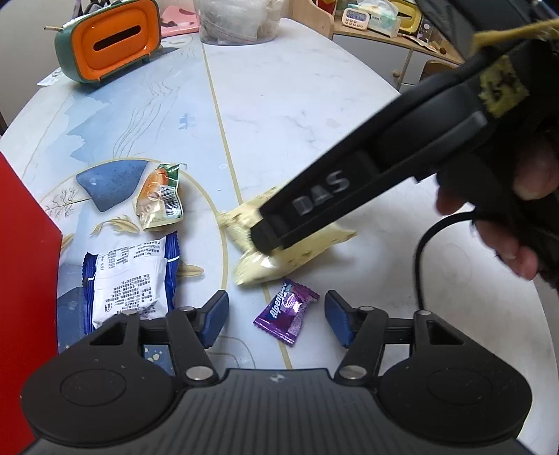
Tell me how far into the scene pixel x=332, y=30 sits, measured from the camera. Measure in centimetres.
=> Approximately 51.6 centimetres
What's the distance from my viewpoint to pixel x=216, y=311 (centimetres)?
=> Approximately 12.1 centimetres
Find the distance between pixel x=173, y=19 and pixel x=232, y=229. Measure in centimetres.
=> Approximately 81.5 centimetres
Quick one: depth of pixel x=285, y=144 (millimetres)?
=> Approximately 262 millimetres
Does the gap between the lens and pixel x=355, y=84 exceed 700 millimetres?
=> No
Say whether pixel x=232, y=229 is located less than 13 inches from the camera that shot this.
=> Yes
